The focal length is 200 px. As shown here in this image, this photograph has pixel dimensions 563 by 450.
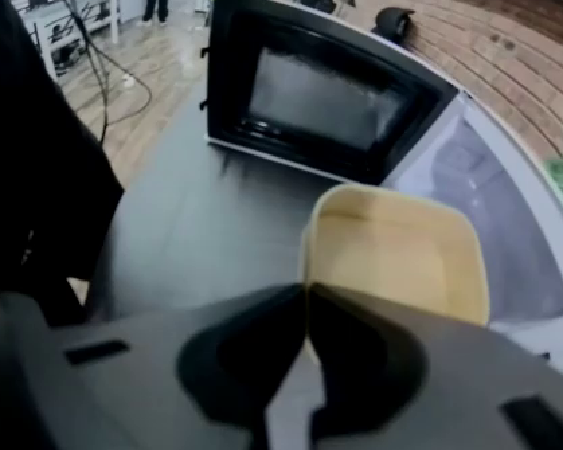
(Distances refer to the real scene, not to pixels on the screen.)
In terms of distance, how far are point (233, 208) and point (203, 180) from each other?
7.0cm

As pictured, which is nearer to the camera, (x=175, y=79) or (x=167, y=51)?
(x=175, y=79)

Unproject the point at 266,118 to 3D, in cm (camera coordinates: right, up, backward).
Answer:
(-2.7, 17.1, -30.0)

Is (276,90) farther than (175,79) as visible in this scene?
No

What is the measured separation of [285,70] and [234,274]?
277mm

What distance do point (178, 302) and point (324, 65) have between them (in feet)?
1.137

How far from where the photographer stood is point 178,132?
342mm

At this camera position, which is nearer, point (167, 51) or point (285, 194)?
point (285, 194)

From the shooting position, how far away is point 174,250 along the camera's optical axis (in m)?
0.262

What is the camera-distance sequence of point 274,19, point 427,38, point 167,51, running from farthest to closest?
point 167,51, point 427,38, point 274,19

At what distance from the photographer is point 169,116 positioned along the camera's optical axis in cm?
147.3

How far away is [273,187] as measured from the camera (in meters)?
0.333

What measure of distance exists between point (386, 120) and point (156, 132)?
5.533ft

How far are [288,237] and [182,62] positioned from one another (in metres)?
2.846

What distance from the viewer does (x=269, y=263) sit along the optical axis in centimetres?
27.9

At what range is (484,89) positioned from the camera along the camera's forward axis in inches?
13.41

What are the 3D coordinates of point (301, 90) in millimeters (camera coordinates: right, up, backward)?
(25, 186, -241)

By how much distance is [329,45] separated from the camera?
0.173m

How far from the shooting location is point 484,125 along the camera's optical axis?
153 millimetres

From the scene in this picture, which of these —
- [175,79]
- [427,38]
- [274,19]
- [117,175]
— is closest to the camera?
[274,19]

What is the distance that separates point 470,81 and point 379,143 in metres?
0.553

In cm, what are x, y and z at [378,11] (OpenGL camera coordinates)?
(63.8, 145.1, -81.4)

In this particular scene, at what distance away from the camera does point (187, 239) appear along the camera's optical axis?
0.272m
